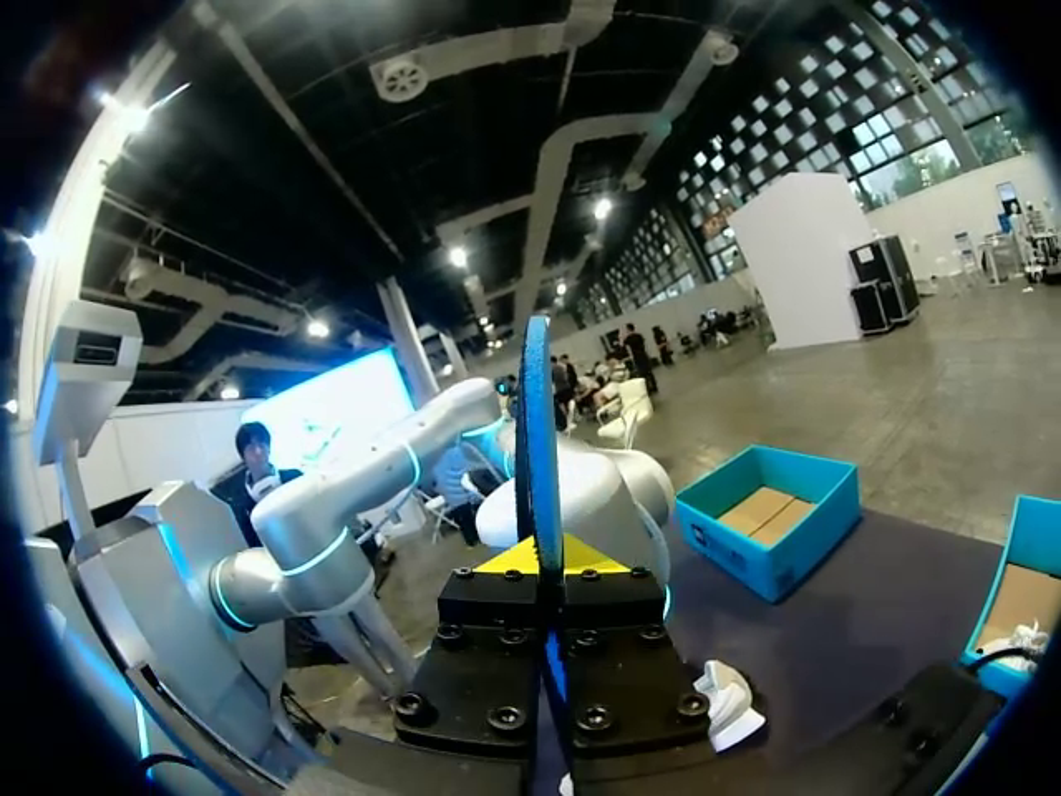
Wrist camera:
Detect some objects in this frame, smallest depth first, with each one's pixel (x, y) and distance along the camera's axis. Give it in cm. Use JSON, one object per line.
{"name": "blue open box", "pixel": [775, 571], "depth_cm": 47.3}
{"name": "large display screen", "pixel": [310, 423], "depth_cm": 158.2}
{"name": "white chair", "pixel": [635, 403], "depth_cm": 292.5}
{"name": "white chair", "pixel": [436, 506], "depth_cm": 389.8}

